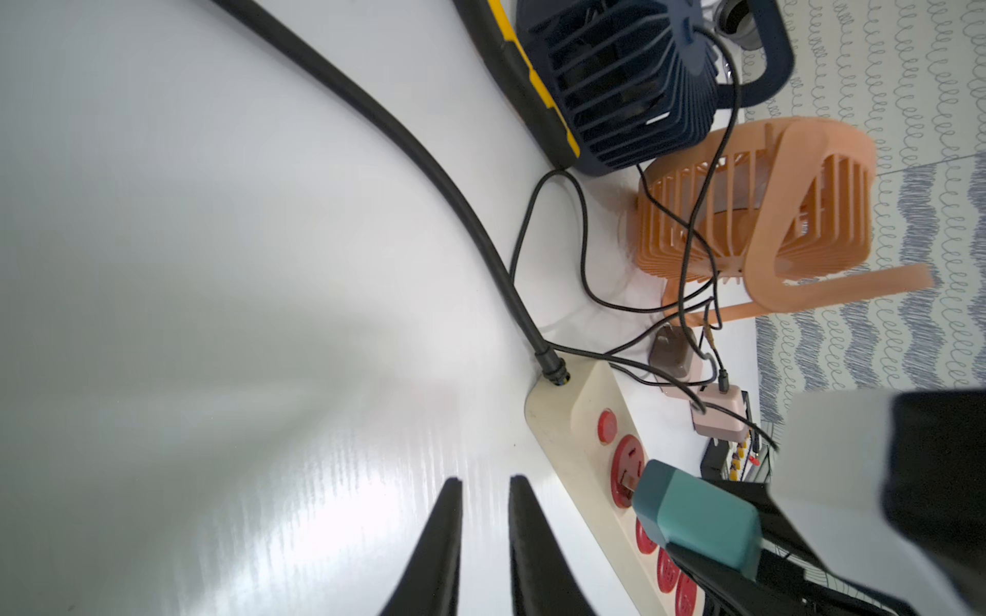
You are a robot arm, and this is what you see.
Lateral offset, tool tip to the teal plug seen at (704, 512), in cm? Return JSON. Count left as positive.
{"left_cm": -9.4}
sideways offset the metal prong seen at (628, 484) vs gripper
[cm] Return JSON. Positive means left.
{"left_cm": -7.6}
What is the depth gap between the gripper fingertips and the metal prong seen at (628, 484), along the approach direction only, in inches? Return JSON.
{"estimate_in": 2.5}
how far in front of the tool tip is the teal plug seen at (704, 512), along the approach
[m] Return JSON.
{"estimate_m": 0.032}
